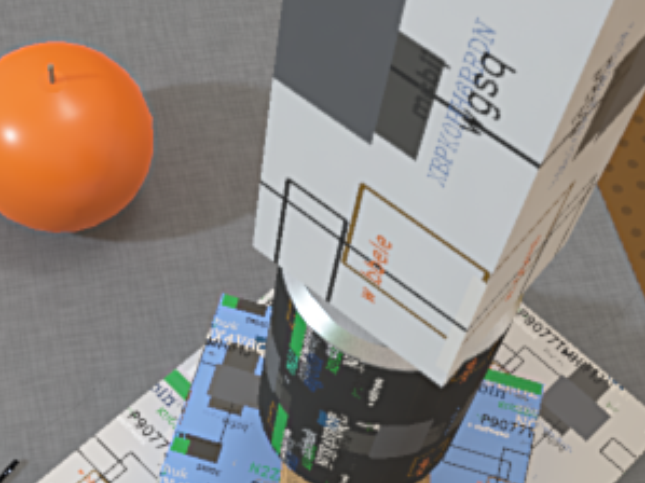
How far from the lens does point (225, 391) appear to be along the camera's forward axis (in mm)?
511

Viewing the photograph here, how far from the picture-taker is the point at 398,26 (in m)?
0.269

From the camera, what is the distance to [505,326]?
37.5 cm

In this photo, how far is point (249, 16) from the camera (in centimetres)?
66.8

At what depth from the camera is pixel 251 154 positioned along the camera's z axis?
621mm

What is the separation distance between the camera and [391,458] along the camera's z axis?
0.420 m

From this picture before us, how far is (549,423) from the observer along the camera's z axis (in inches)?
21.41
